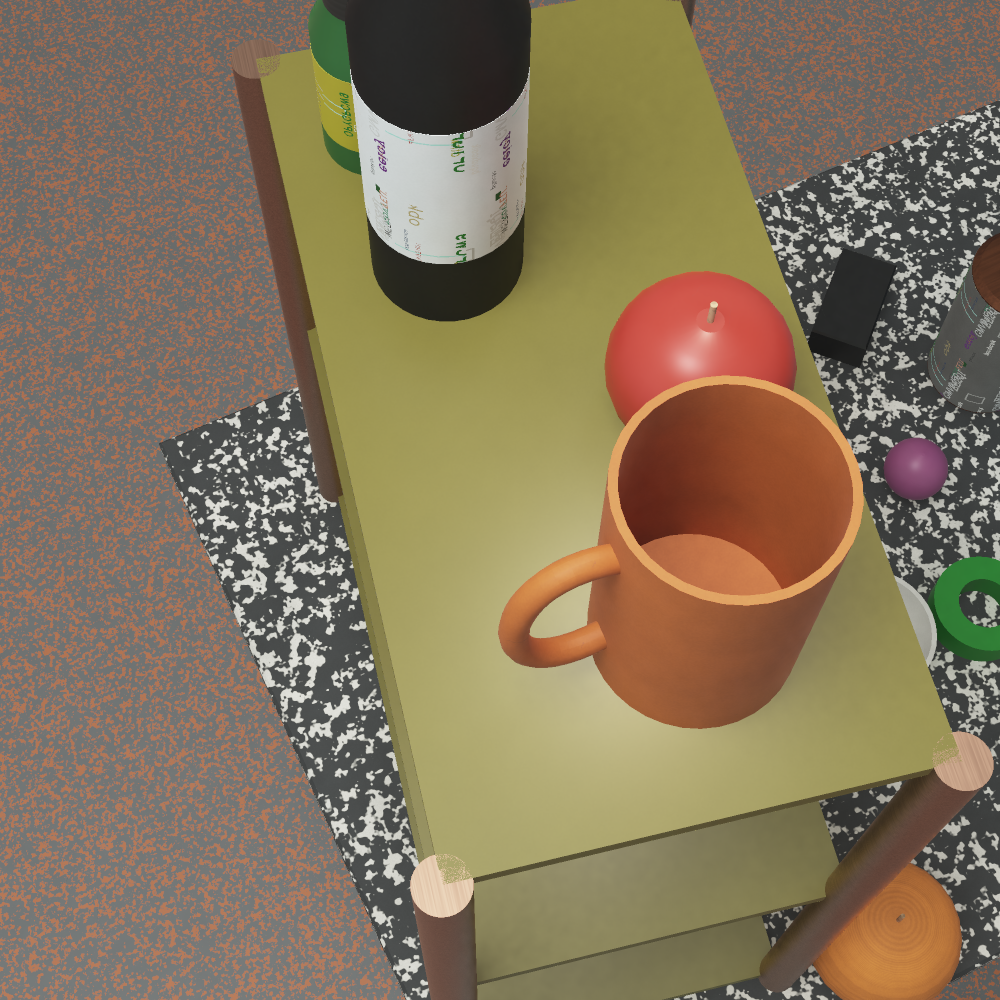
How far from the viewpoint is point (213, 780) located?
6.103ft

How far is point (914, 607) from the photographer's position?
1.02m

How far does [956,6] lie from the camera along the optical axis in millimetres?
2350

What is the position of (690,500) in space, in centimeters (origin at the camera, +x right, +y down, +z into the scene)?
(6.6, 0.0, 58.0)

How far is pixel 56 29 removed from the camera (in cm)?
232.1

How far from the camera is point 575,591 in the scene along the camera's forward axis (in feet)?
1.97

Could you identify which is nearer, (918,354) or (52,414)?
(918,354)

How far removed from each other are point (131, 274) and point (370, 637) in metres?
1.25

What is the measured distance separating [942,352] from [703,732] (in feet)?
1.88

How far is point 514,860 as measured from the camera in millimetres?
558

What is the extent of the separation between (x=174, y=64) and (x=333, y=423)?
158.4 centimetres

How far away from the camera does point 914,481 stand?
104.4 cm

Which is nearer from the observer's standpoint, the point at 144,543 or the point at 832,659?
the point at 832,659

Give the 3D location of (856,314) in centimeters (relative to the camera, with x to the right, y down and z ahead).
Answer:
(23.6, -12.3, 110.4)

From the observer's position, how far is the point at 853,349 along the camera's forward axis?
109.9 cm

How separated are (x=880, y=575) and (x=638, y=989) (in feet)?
1.36

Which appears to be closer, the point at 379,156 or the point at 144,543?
the point at 379,156
